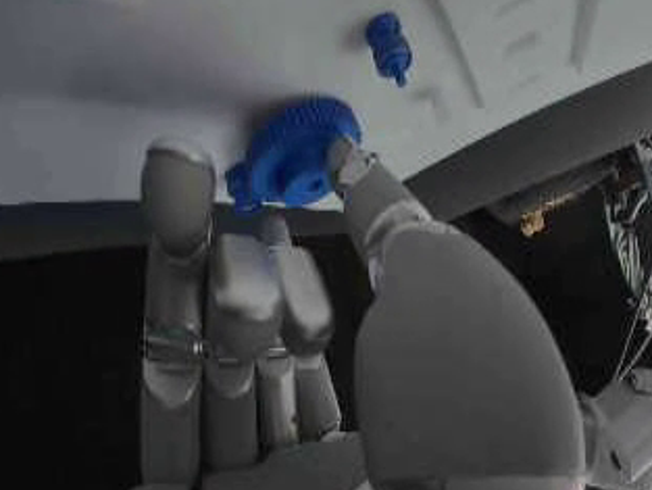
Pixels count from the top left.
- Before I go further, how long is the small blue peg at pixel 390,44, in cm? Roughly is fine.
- 2cm
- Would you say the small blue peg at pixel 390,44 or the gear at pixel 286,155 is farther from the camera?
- the gear
